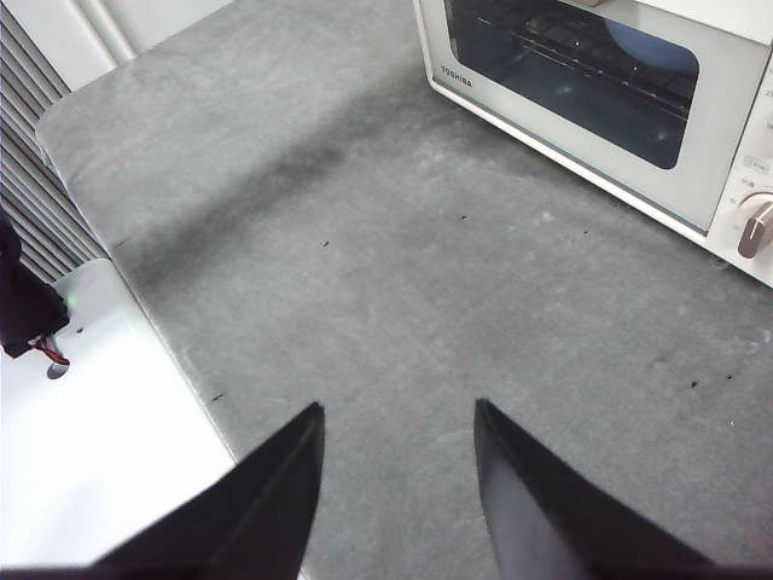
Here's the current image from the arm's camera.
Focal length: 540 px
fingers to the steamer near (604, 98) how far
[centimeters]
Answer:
31.7 cm
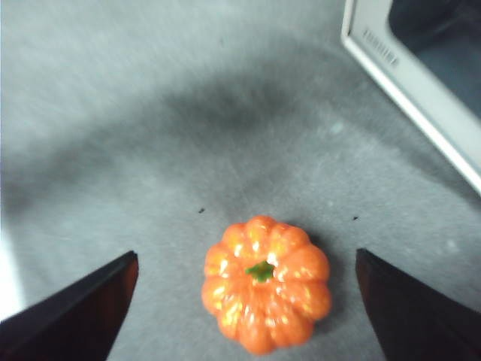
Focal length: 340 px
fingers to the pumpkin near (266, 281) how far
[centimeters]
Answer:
8.6 cm
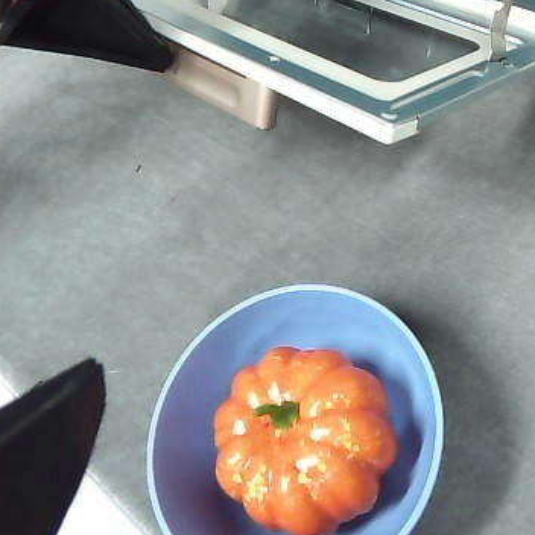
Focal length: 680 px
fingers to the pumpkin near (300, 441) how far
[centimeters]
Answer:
18.2 cm
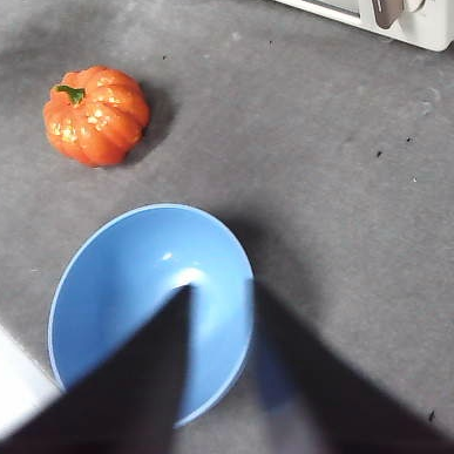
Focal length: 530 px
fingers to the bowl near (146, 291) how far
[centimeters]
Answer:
26.5 cm
